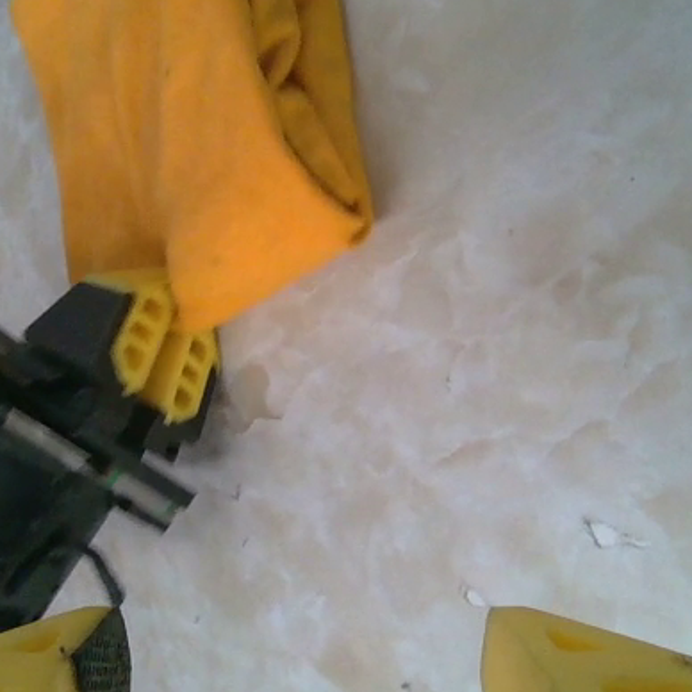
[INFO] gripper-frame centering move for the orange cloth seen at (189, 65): left by 0.035 m, up by 0.065 m
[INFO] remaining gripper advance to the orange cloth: 0.174 m
